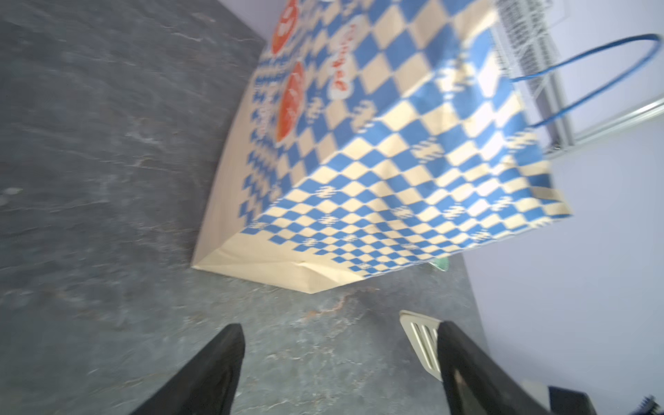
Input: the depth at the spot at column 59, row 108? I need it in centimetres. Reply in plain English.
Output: The spot at column 59, row 108 sits 20.8 centimetres from the camera.
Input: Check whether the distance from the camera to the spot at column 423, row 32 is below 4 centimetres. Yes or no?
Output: no
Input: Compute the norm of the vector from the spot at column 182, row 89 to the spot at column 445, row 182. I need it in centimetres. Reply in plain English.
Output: The spot at column 445, row 182 lies at a distance from the spot at column 182, row 89 of about 33.5 centimetres.
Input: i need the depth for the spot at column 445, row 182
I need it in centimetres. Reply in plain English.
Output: The distance from the camera to the spot at column 445, row 182 is 12.7 centimetres.
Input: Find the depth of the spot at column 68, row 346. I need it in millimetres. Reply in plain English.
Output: Relative to the camera, the spot at column 68, row 346 sits at a depth of 165 millimetres.
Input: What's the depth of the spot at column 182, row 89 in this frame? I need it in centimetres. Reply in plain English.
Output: The range from the camera to the spot at column 182, row 89 is 30.0 centimetres.
